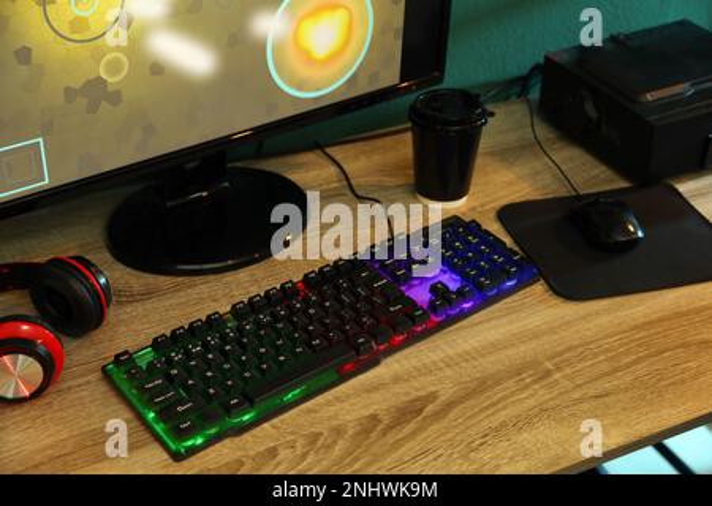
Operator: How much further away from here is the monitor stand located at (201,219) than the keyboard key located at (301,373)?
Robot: about 0.20 m
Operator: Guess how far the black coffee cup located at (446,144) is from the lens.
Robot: about 1.46 m
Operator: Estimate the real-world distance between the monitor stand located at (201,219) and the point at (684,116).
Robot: about 0.53 m
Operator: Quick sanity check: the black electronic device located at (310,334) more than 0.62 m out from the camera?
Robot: yep
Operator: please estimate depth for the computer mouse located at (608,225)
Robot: about 1.42 m
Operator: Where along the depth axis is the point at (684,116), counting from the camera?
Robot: about 1.51 m
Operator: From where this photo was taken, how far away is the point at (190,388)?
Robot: about 1.24 m
